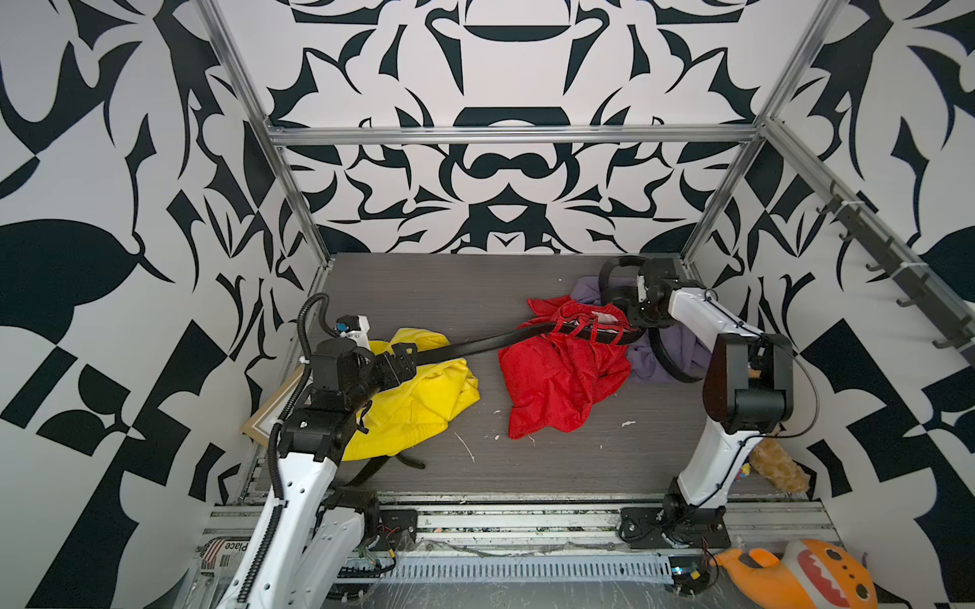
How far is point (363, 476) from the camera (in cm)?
81.3
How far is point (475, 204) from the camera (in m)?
1.118
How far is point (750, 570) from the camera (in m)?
0.695
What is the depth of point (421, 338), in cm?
94.2
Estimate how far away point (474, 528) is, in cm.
76.5
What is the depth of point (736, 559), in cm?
71.2
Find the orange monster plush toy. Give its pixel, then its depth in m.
(810, 573), 0.648 m
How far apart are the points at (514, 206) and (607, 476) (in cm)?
72.8
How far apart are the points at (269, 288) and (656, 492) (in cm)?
102.4
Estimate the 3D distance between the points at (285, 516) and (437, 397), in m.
0.422
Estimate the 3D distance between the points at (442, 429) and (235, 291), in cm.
55.1
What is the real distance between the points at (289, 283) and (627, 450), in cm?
98.2
